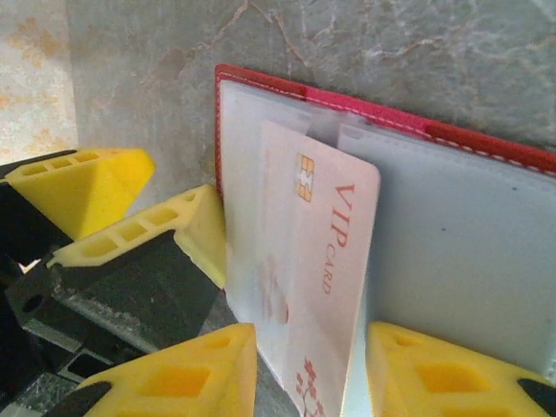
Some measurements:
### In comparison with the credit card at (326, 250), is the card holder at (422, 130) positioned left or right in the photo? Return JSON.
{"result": "right"}

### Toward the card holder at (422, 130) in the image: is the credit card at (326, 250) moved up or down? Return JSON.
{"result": "up"}

